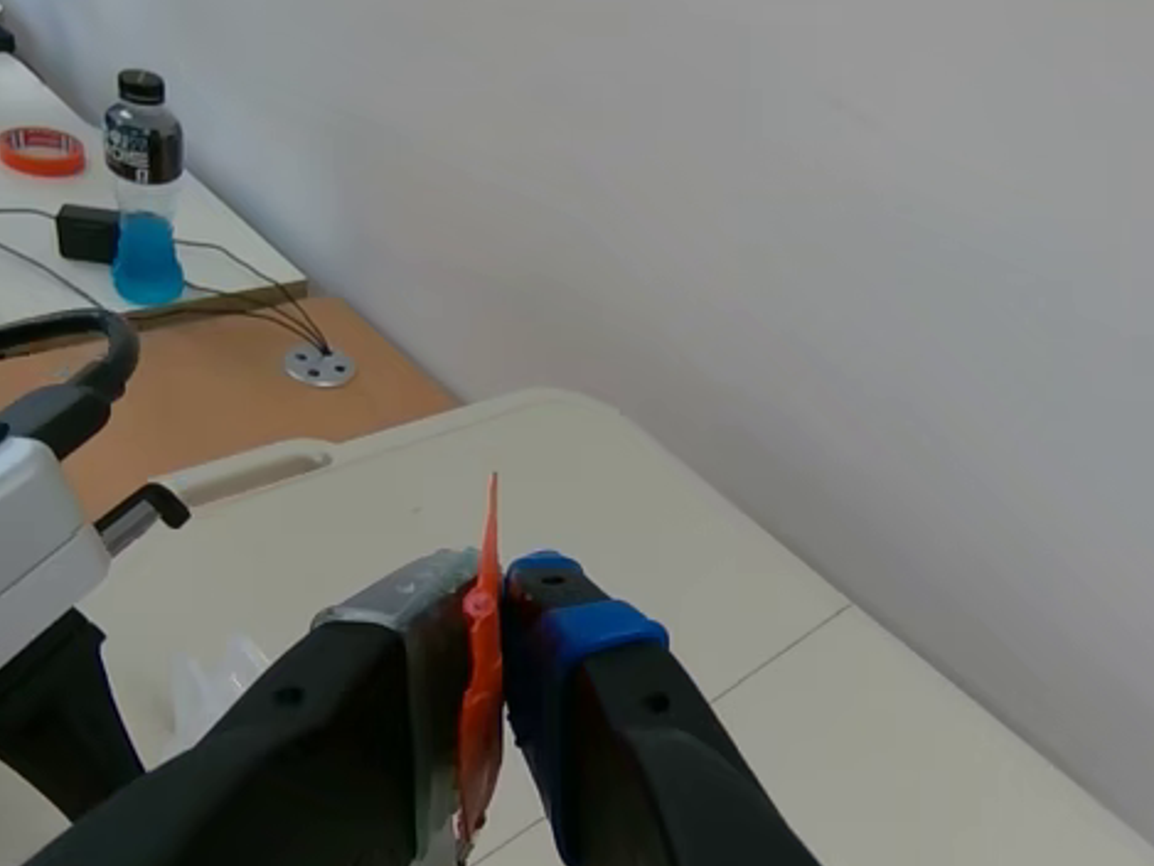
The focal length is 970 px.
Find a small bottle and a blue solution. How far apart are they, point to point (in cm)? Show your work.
Small bottle: at (141, 129), depth: about 88.7 cm
Blue solution: at (146, 271), depth: about 100.1 cm
Offset in the image plane: about 11.0 cm
Depth offset = 100.1 - 88.7 = 11.4 cm
Distance = sqrt(offset in the image plane^2 + depth offset^2) = sqrt(11.0^2 + 11.4^2) = 15.8 cm
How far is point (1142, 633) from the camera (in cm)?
63.6
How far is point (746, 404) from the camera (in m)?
0.790
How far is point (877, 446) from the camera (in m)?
0.721
